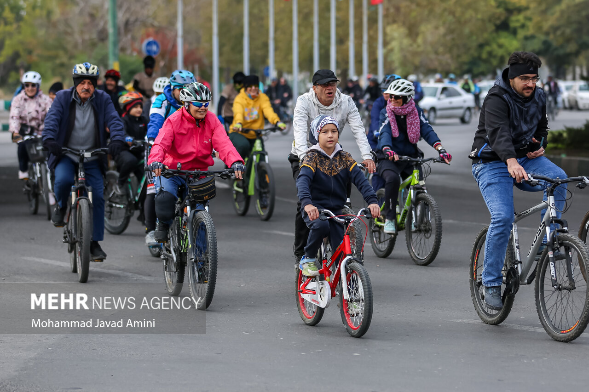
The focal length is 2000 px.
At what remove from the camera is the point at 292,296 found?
53.2 ft

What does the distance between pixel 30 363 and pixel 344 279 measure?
2340 millimetres

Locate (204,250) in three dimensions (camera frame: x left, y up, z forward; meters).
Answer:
(0.68, -0.41, 14.96)

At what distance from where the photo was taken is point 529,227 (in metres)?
23.7

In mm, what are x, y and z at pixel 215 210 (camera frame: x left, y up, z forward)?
(1131, -211, 28656)

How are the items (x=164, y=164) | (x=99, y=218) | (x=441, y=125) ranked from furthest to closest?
(x=441, y=125) → (x=99, y=218) → (x=164, y=164)

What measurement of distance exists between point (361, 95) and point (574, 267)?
6311 cm

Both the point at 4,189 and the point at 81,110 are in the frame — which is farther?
the point at 4,189

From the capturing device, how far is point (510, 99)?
13.1 metres

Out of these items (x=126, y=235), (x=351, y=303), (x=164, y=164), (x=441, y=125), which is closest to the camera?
(x=351, y=303)

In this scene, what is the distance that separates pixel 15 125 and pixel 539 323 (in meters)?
13.5

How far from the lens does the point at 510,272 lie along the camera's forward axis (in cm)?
1343

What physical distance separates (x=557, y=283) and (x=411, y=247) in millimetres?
7360

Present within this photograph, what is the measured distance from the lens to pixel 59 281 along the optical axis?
57.4 ft

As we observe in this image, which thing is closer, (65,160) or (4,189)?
(65,160)

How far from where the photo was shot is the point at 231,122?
1278 inches

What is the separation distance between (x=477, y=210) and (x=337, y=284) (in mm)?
14832

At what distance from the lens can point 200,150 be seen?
16.0 meters

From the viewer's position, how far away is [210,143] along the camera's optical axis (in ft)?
53.0

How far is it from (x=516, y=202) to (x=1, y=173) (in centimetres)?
1418

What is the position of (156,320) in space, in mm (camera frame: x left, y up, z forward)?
(978, -889, 14195)

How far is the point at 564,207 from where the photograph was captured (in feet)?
45.3

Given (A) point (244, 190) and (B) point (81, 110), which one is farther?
(A) point (244, 190)
